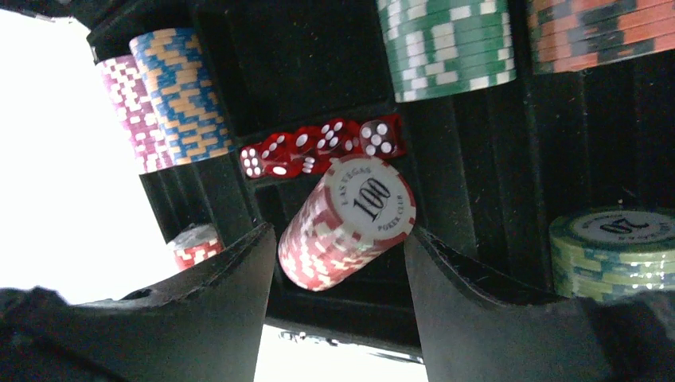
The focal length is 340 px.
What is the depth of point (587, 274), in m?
0.102
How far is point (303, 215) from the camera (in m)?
0.143
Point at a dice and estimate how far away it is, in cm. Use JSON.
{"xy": [249, 155], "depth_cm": 18.3}
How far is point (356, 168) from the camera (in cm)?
13.2
